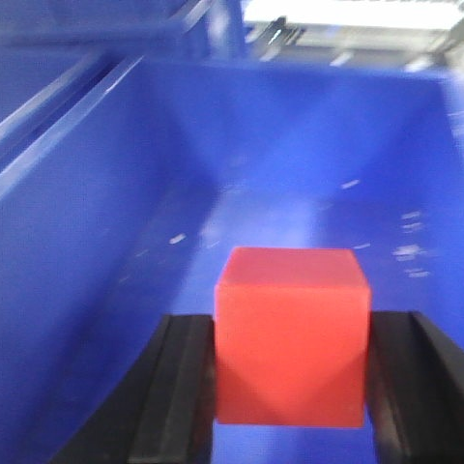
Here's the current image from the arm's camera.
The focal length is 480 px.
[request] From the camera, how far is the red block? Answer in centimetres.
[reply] about 10.7 cm
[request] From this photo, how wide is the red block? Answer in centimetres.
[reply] about 3.4 cm
